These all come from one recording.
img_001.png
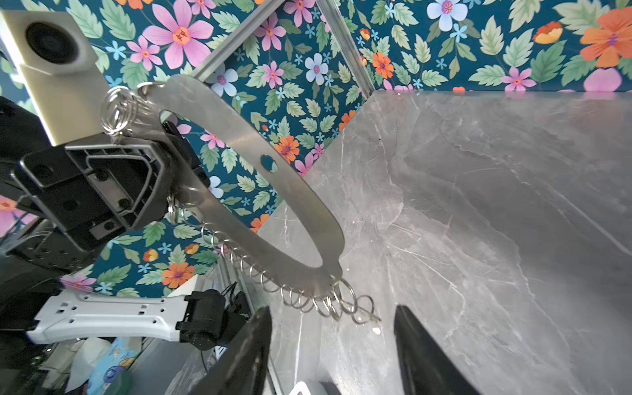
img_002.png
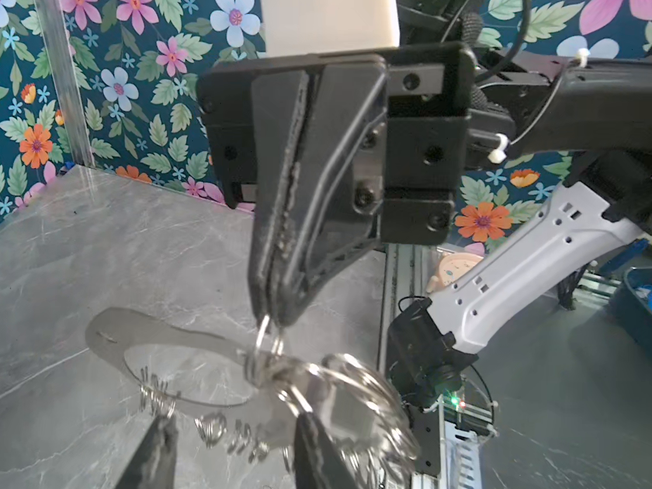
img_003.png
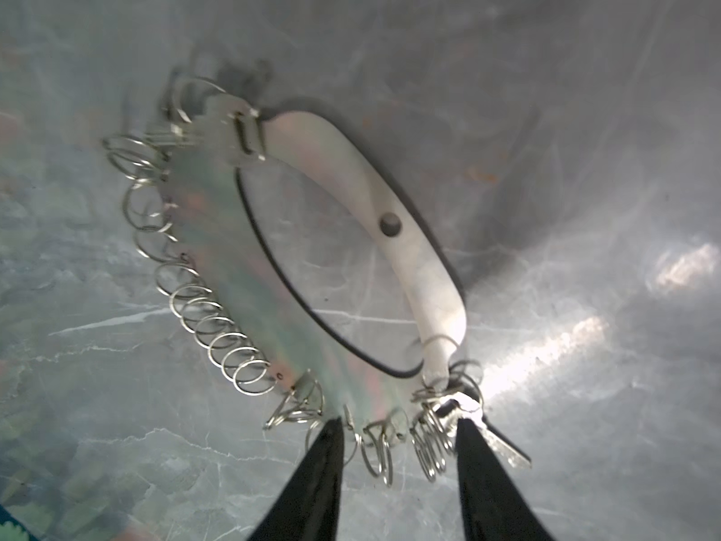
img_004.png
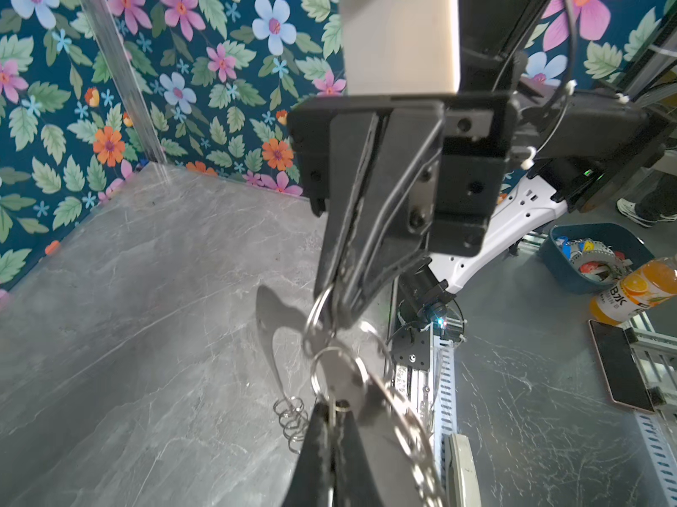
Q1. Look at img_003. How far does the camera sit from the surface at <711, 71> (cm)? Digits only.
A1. 7

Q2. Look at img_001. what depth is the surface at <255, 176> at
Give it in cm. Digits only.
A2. 75

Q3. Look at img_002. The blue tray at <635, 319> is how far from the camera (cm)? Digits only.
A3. 74

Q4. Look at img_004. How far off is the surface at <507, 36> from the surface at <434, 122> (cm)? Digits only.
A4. 11

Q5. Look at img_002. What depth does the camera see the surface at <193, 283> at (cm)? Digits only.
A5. 65

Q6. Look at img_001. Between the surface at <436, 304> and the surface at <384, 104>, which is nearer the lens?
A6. surface at <436, 304>

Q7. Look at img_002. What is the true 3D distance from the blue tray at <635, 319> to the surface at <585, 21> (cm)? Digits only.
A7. 43

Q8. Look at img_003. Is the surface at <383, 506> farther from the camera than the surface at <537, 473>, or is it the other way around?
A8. surface at <537, 473>

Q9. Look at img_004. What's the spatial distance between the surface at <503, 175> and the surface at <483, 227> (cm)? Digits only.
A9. 2

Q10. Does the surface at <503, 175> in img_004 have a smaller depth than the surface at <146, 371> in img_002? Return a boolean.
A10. True

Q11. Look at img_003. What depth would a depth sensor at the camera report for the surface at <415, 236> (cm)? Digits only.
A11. 11

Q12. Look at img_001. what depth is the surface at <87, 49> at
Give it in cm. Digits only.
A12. 15

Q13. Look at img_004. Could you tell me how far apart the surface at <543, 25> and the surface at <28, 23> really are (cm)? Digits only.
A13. 88

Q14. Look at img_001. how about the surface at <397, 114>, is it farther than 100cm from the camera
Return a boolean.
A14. False

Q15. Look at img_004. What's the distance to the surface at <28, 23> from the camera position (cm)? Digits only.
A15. 49

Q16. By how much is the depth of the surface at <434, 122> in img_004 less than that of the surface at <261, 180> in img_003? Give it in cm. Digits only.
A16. 3

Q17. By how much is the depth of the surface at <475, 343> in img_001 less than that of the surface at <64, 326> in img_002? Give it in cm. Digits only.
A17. 25

